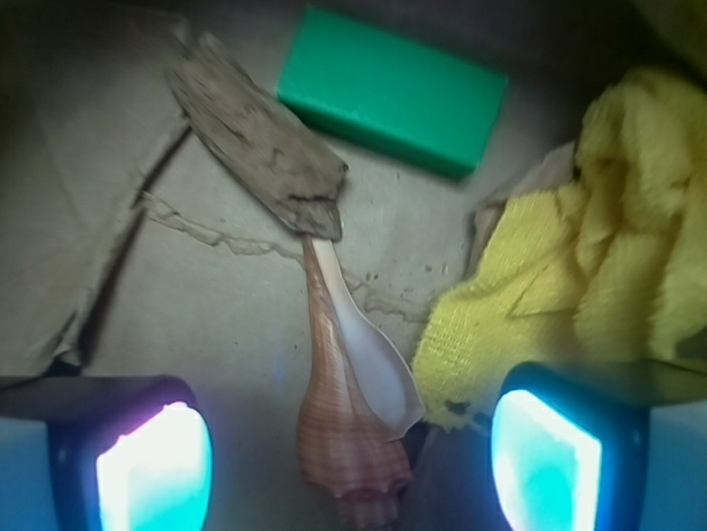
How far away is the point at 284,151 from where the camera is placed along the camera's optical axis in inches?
4.05

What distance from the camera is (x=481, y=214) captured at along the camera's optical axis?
10.9 centimetres

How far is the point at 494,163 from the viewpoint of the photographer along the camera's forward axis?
0.385ft

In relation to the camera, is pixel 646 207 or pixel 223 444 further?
pixel 223 444

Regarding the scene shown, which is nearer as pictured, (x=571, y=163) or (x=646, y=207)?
(x=646, y=207)

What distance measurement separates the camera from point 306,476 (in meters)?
0.094

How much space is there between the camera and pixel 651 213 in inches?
3.13

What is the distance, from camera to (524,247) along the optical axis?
104 mm

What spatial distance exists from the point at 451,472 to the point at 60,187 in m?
0.147

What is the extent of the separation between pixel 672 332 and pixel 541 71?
0.085m

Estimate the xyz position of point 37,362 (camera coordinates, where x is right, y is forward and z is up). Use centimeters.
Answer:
(-9.4, 10.1, -2.9)

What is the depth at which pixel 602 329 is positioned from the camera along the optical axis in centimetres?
8.7

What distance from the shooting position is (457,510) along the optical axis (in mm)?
107

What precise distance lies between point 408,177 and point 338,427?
7.5cm

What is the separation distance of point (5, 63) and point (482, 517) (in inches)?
8.42

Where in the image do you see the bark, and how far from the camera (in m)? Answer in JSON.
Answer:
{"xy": [259, 150], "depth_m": 0.101}

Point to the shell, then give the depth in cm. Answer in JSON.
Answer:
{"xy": [350, 412], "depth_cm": 9.2}

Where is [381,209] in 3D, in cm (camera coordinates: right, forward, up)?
(0.9, 11.8, 1.7)
